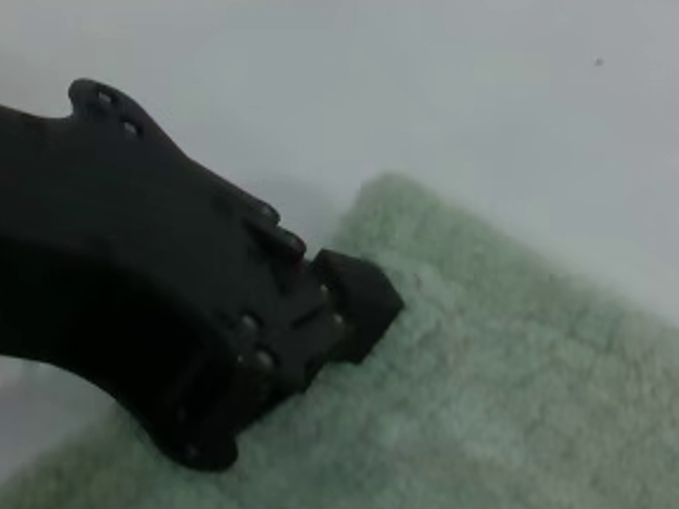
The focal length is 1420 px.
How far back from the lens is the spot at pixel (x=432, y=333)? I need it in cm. About 32.3 centimeters
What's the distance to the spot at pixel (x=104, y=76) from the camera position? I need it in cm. About 41.6 centimeters
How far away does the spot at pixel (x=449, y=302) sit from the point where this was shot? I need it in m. About 0.329 meters
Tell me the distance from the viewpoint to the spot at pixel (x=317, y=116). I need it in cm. About 39.6 centimeters
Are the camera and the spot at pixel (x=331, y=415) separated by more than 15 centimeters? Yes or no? Yes
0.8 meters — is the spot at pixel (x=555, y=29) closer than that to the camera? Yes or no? Yes
